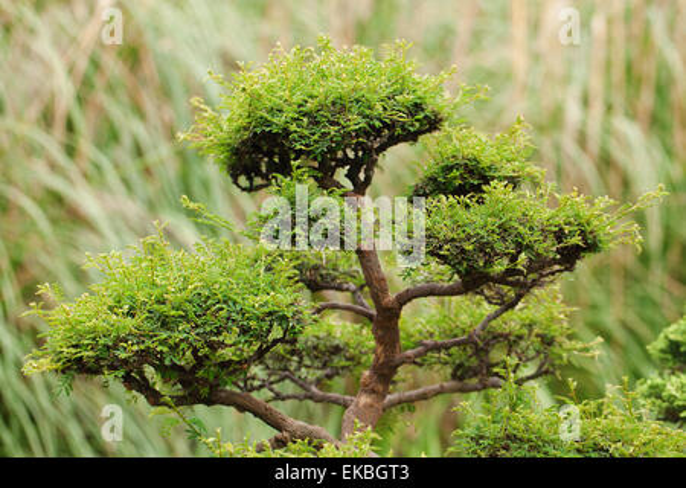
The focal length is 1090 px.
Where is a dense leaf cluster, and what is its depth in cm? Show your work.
Position in the image: (476, 160)
Endpoints: (424, 170), (532, 151)
Size in pixels = √((532 − 424)² + (170 − 151)²) = 110 px
Actual size ≈ 12.5 cm
Depth = focal length × actual size ÷ size in pixels = 1090 × 12.5 ÷ 110 = 123.9 cm
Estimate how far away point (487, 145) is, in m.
1.24
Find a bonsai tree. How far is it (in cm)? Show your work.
Position in the image: (381, 299)
Endpoints: (29, 359), (656, 194)
Size in pixels = √((656 − 29)² + (359 − 194)²) = 648 px
Actual size ≈ 71.9 cm
Depth = focal length × actual size ÷ size in pixels = 1090 × 71.9 ÷ 648 = 120.9 cm
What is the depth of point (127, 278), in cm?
116.5
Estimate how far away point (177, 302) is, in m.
1.14
